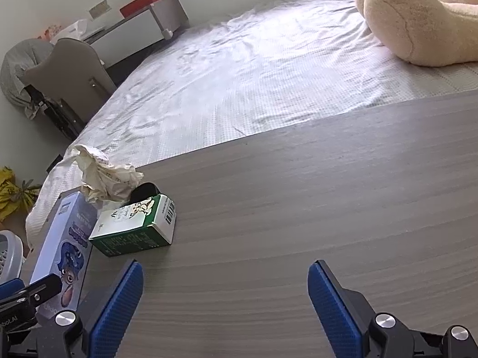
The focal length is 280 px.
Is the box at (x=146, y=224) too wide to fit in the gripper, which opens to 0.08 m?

No.

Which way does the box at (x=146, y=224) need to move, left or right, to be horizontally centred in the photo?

right

